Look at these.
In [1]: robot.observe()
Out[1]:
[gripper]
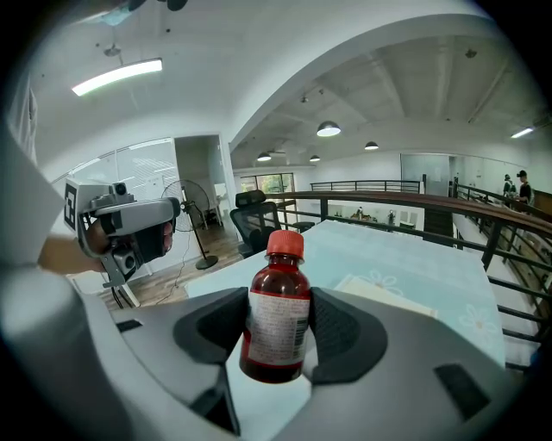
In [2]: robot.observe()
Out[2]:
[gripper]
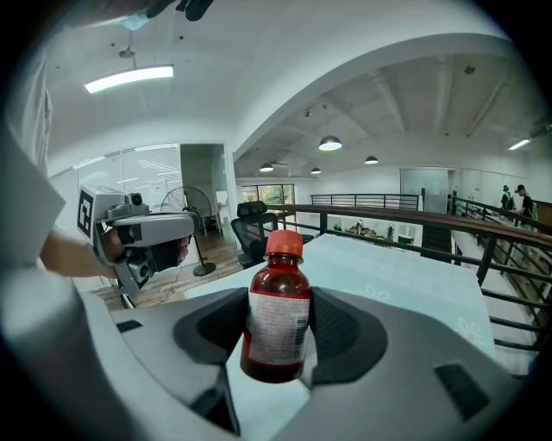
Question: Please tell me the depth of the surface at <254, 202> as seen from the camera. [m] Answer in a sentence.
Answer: The picture puts the surface at <254, 202> at a depth of 1.52 meters.

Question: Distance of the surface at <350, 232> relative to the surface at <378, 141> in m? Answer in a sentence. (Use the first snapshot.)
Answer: The distance separating the surface at <378, 141> and the surface at <350, 232> is roughly 5.93 meters.

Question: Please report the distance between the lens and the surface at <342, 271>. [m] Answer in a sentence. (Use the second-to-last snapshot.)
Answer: The camera sees the surface at <342, 271> at a depth of 0.45 meters.

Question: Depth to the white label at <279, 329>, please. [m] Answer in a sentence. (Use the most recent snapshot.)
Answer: From where the picture was taken, the white label at <279, 329> is about 0.07 meters away.

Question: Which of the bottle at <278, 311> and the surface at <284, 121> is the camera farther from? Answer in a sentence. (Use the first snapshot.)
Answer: Measured from the camera, the farther of the bottle at <278, 311> and the surface at <284, 121> is the surface at <284, 121>.

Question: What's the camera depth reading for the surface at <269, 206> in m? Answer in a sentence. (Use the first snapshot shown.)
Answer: From where the picture was taken, the surface at <269, 206> is about 1.48 meters away.

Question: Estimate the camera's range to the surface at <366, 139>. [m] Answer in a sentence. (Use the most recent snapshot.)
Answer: The distance between the lens and the surface at <366, 139> is 4.31 meters.

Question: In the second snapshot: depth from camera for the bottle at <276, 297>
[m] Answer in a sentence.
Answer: The bottle at <276, 297> lies at roughly 0.08 meters from the camera.

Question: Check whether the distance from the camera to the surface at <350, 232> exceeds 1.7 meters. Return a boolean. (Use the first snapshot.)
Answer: false

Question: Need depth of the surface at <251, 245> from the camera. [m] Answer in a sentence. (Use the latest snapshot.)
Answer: The camera sees the surface at <251, 245> at a depth of 1.33 meters.

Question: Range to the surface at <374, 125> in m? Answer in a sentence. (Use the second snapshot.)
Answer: Relative to the camera, the surface at <374, 125> sits at a depth of 3.27 meters.

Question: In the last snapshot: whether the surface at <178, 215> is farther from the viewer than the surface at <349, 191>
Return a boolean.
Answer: false

